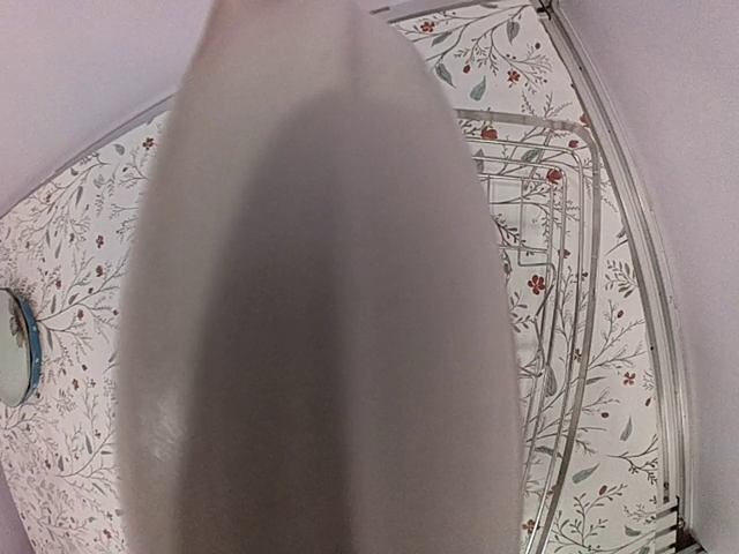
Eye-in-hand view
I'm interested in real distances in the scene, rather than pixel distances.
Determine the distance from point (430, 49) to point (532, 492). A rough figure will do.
around 47 centimetres

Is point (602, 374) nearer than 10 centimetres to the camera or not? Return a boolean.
false

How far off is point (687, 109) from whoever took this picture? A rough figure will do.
around 23 centimetres

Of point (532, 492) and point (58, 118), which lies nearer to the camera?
point (532, 492)

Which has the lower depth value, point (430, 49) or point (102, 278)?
point (430, 49)

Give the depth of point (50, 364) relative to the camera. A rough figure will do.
around 46 centimetres

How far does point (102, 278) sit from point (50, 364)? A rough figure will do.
around 19 centimetres

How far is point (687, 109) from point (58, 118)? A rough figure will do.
around 69 centimetres

